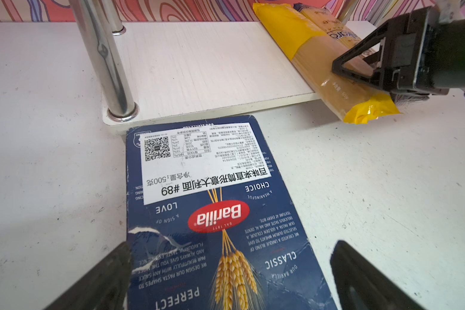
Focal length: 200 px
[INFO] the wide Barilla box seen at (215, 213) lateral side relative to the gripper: Left.
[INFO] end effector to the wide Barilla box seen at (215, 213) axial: 0.06 metres.
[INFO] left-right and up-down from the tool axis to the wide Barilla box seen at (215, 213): 0.01 metres to the left; 0.03 metres down.
